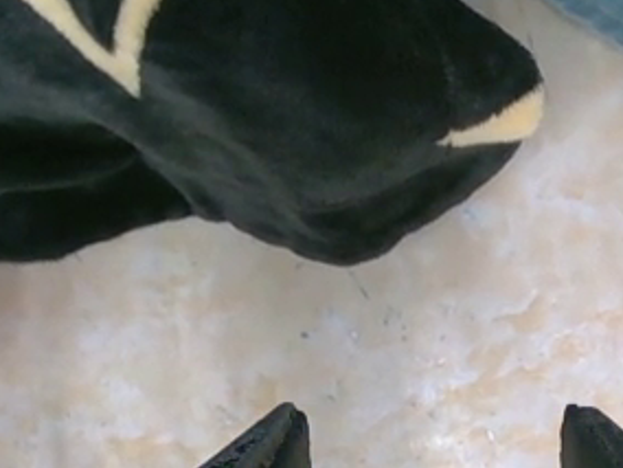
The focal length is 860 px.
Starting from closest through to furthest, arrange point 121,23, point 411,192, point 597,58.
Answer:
1. point 121,23
2. point 411,192
3. point 597,58

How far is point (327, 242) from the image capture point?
0.371 metres

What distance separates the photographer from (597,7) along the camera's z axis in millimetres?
395

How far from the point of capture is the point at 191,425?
46.0cm

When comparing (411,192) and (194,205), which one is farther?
(194,205)

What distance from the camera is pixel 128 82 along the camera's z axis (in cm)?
31.9

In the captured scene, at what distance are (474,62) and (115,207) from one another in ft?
0.581

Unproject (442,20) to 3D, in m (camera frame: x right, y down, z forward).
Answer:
(0.047, -0.075, 0.309)

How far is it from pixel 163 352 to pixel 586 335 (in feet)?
0.721

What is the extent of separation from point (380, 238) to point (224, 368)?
0.421ft

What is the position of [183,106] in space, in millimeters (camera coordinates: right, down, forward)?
(-44, -45, 323)

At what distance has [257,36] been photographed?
29.5 centimetres

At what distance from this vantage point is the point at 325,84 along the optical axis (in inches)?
11.91

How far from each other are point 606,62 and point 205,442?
0.917ft

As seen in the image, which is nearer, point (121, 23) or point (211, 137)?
point (121, 23)

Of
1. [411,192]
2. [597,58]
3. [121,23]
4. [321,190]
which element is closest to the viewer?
[121,23]

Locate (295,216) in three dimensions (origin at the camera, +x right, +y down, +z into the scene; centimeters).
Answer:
(-0.6, -0.7, 36.7)

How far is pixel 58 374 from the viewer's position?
0.485m

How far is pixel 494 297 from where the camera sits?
41.4 cm

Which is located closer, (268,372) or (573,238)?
(573,238)

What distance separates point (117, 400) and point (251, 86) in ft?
0.764

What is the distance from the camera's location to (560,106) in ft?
1.336
